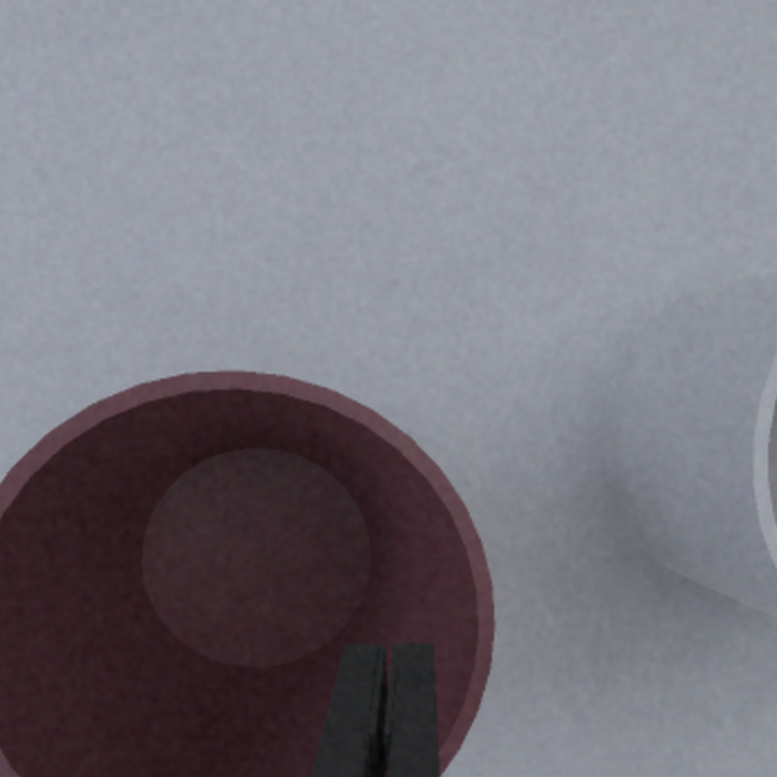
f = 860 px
how much the gripper must go left-right, up-down and front-back for touching the spot at (x=132, y=136)? I need it in centimeters. Just the number. Positive means right and up and forward. [-6.6, 6.6, 12.2]
how much the gripper must go left-right, up-down and front-back for touching the spot at (x=704, y=332)? I need it in centimeters. Just the number. Positive means right and up and forward. [6.6, 2.9, 8.1]
how much the gripper must go left-right, up-down and front-back for touching the spot at (x=292, y=114)? I need it in centimeters. Just the number. Use signs: + is right and up and forward. [-2.9, 7.0, 13.1]
Tell me if the cup at (x=203, y=613) is further right than the fingers. No
How far forward along the approach axis does the cup at (x=203, y=613) sit relative to the gripper's fingertips? I need it in centimeters. Just the number. 7.7
